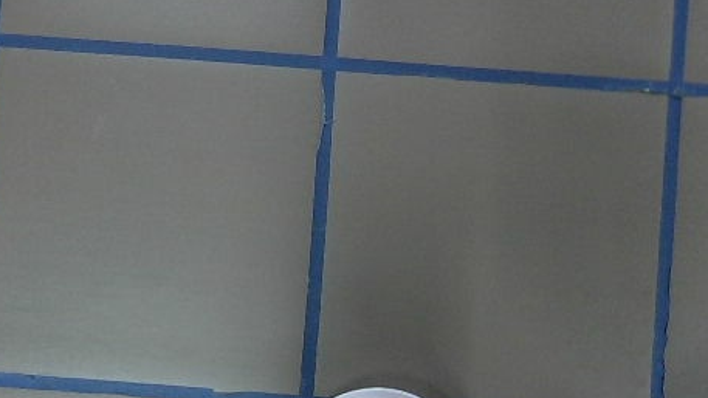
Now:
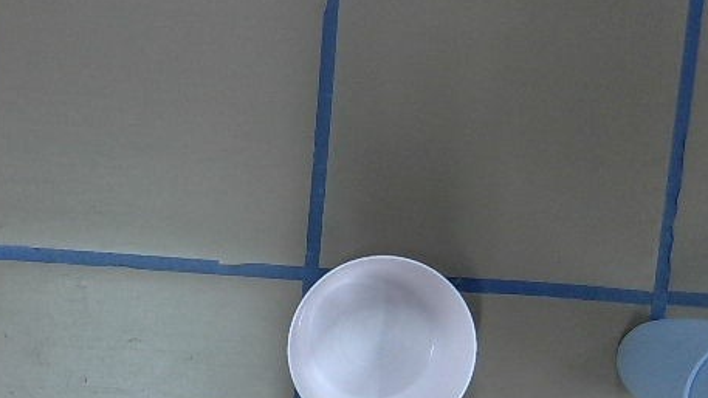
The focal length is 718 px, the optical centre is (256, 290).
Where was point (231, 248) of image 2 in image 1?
[226, 376]
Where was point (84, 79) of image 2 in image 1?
[85, 211]
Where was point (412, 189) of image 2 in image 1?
[405, 319]
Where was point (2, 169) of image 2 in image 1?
[1, 297]
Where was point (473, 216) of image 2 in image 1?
[465, 345]
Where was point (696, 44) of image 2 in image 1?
[674, 182]
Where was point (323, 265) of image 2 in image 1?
[317, 394]
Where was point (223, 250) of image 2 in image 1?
[218, 378]
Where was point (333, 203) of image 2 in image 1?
[328, 332]
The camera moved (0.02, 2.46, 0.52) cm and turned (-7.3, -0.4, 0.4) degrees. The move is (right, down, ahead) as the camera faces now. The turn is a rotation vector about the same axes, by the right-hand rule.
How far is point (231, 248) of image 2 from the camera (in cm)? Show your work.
Same point in image 1: (226, 376)
Lens distortion: small
With the camera's turn undone = (226, 376) rotated by (7.3, 0.4, -0.4) degrees = (231, 284)
Shift in y = 284 - 248 = 36 px
Pixels from centre = 284 - 290 = -6 px
Depth = (focal length * move down - pixels from centre * move ahead) / shift = (718 * 2.46 - (-6) * 0.52) / 36 = (1766.28 - (-3.12)) / 36 = 1769.4 / 36 = 49.2 cm
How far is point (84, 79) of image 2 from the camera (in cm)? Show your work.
Same point in image 1: (85, 211)
Lens distortion: small
With the camera's turn undone = (85, 211) rotated by (7.3, 0.4, -0.4) degrees = (86, 118)
Shift in y = 118 - 79 = 39 px
Pixels from centre = 118 - 290 = -172 px
Depth = (focal length * move down - pixels from centre * move ahead) / shift = (718 * 2.46 - (-172) * 0.52) / 39 = (1766.28 - (-89.44)) / 39 = 1855.72 / 39 = 47.6 cm
